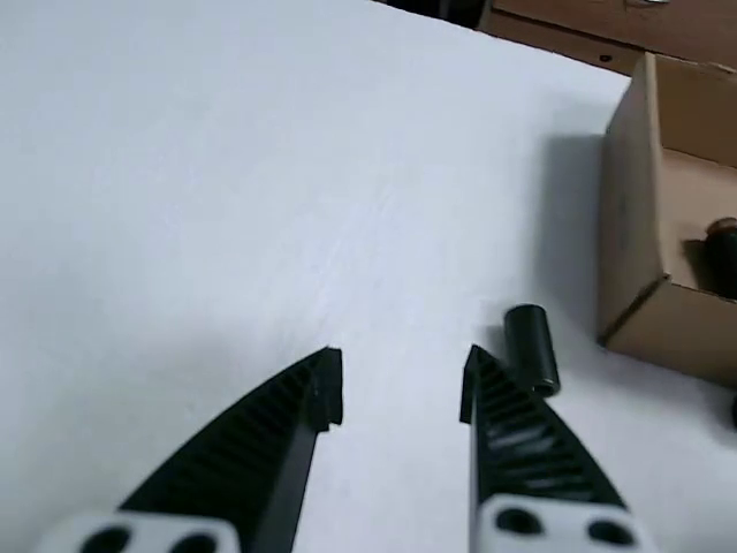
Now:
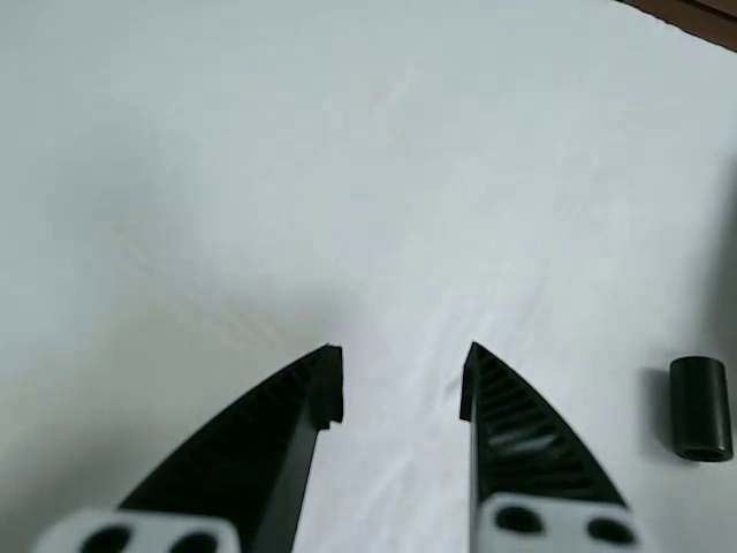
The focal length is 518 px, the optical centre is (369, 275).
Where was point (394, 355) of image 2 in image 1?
[249, 354]
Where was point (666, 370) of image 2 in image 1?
[500, 322]
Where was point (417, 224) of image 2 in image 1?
[266, 232]
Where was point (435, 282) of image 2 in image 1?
[287, 282]
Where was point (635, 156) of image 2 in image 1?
[464, 147]
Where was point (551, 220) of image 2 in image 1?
[392, 212]
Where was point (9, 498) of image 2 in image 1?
out of view
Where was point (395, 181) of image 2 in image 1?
[243, 197]
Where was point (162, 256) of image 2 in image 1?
[4, 298]
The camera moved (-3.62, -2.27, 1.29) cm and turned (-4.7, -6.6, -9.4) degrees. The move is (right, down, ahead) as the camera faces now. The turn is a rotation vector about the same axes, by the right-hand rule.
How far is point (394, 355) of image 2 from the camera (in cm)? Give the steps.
Same point in image 1: (249, 354)
Lens distortion: small
Without the rotation = (249, 354) rotated by (4.7, 6.6, 9.4) degrees = (303, 295)
Parallax in x = 303 − 394 = -91 px
Pixels from centre = 303 − 369 = -66 px
Depth = (focal length × move right − pixels from centre × move ahead) / parallax = (518 × (-3.62) − (-66) × 1.29) / (-91) = (-1875.16 − (-85.14)) / (-91) = -1790.02 / (-91) = 19.7 cm
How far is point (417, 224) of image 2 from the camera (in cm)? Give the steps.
Same point in image 1: (266, 232)
Lens distortion: small
Without the rotation = (266, 232) rotated by (4.7, 6.6, 9.4) degrees = (338, 179)
Parallax in x = 338 − 417 = -79 px
Pixels from centre = 338 − 369 = -31 px
Depth = (focal length × move right − pixels from centre × move ahead) / parallax = (518 × (-3.62) − (-31) × 1.29) / (-79) = (-1875.16 − (-39.99)) / (-79) = -1835.17 / (-79) = 23.2 cm
